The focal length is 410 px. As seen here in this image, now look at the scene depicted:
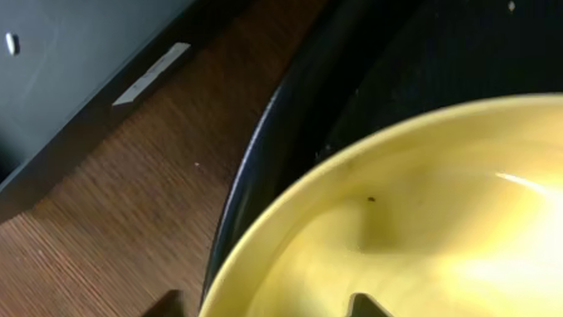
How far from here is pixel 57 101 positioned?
5.02 inches

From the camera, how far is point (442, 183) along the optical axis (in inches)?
4.10

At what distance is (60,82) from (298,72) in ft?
0.261

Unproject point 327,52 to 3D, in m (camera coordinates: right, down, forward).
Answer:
(0.011, -0.026, 0.100)

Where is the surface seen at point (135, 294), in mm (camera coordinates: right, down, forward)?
(-49, 46, 134)

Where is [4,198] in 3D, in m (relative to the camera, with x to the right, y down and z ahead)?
(-0.067, 0.010, 0.095)

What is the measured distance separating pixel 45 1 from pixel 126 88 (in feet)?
0.188

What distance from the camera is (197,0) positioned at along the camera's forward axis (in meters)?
0.084

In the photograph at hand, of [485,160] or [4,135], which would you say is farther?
[4,135]

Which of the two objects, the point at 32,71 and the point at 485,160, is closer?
the point at 485,160

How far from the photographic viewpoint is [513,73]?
11.0 cm

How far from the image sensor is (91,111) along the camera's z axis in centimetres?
8.9

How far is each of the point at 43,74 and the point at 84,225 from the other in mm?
51

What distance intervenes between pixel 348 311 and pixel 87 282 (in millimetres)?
88

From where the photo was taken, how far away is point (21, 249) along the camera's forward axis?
0.453ft

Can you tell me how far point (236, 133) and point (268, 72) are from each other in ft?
0.067

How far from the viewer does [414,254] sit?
11.2cm

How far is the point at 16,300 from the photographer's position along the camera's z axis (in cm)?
14.0

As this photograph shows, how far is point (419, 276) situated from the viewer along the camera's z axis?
0.371 ft

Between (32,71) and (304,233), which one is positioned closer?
(304,233)
